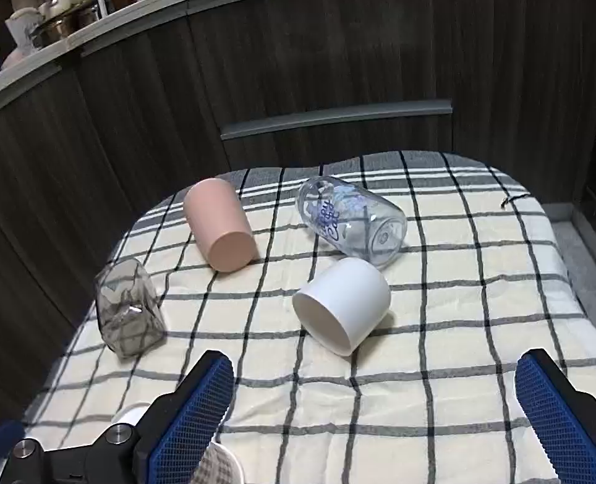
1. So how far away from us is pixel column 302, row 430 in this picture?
27.5 cm
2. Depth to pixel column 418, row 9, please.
69.4 cm
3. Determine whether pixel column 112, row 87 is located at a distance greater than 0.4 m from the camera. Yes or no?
yes
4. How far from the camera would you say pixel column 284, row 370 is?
32.4 cm
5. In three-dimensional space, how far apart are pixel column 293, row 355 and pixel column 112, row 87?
92.7 cm
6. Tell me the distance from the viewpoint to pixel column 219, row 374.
10.7 cm
